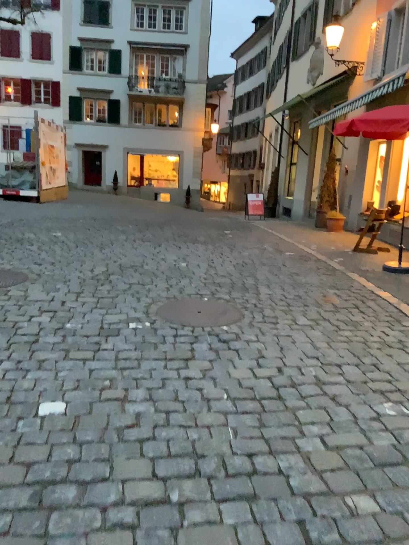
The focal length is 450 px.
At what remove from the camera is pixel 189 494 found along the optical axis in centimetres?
186

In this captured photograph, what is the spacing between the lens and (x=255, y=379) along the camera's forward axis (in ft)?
9.51

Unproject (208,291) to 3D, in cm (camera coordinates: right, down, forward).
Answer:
(5, 26, 466)

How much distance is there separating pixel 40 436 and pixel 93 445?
0.86 ft

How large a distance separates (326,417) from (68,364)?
1612 mm

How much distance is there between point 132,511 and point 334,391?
1492mm

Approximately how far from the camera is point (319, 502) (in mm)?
1854

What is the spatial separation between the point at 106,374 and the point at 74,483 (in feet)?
3.20

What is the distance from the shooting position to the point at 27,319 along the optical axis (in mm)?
3562

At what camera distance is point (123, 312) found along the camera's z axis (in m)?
3.89

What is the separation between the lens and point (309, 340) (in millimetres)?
3562

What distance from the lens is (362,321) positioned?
411cm

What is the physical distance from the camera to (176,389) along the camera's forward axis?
2703 mm

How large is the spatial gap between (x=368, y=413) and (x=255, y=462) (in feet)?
2.68

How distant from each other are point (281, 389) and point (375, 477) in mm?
829

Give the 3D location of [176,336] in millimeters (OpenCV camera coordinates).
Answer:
(-207, 539, 3490)

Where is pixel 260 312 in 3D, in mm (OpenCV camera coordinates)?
(514, 425, 4137)

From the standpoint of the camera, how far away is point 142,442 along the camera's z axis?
7.13ft
